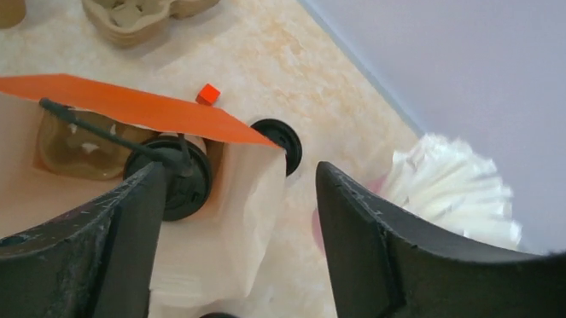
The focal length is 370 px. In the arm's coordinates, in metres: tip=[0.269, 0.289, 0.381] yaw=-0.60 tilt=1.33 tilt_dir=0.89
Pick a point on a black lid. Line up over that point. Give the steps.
Black lid: pixel (179, 182)
Where the gripper would land: (143, 252)
Offset right in the picture ≈ 0.013 m
Offset up in the picture ≈ 0.052 m
Picture right, in the arm's axes = (cos(yaw), sin(yaw)) = (cos(-0.60), sin(-0.60)) = (0.825, -0.565)
Picture up, in the arm's axes = (-sin(yaw), cos(yaw)) = (0.565, 0.825)
Move = offset right × picture right + offset up × picture up = 0.013 × (0.825, -0.565) + 0.052 × (0.565, 0.825) = (0.040, 0.036) m
New position = tip + move = (0.269, 0.289) + (0.040, 0.036) = (0.309, 0.325) m
Length of the move = √(0.040² + 0.036²) = 0.054 m
Lined up to begin with (within 0.02 m)? 0.054 ≥ 0.02, so no
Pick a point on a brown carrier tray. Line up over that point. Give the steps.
Brown carrier tray: pixel (80, 144)
Where the gripper would land: (143, 252)
Offset right in the picture ≈ -0.091 m
Offset up in the picture ≈ 0.110 m
Picture right, in the arm's axes = (cos(yaw), sin(yaw)) = (cos(-0.60), sin(-0.60)) = (0.825, -0.565)
Picture up, in the arm's axes = (-sin(yaw), cos(yaw)) = (0.565, 0.825)
Move = offset right × picture right + offset up × picture up = -0.091 × (0.825, -0.565) + 0.110 × (0.565, 0.825) = (-0.013, 0.142) m
New position = tip + move = (0.269, 0.289) + (-0.013, 0.142) = (0.256, 0.431) m
Length of the move = √((-0.013)² + 0.142²) = 0.143 m
Lined up to begin with (within 0.02 m)? 0.143 ≥ 0.02, so no
